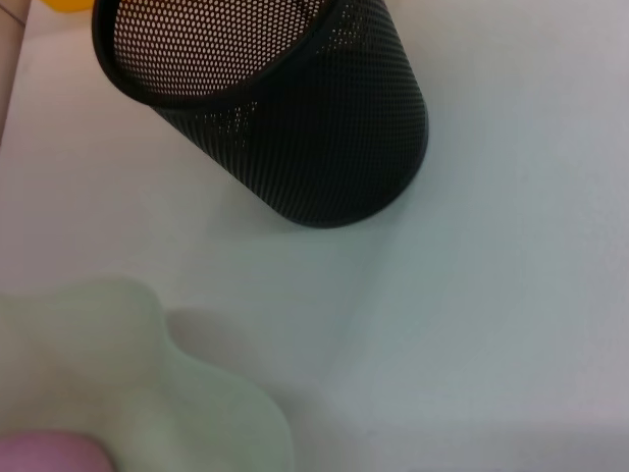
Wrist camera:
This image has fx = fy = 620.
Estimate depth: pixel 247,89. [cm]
16.0 centimeters

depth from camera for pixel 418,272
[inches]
9.3 inches

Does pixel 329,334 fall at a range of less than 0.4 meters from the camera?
yep

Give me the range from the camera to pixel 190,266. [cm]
27.6 centimeters

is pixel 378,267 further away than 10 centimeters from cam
yep

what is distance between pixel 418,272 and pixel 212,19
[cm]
11.9 centimeters

